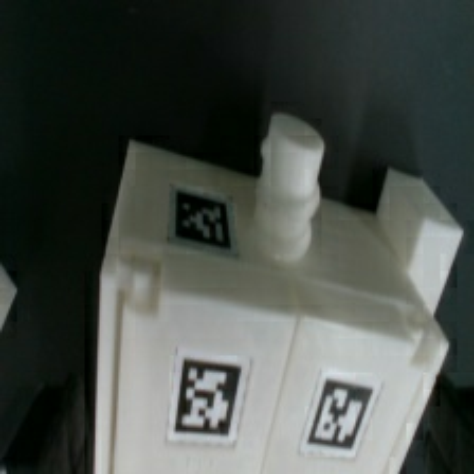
The breadth of the short white peg is about 2 cm.
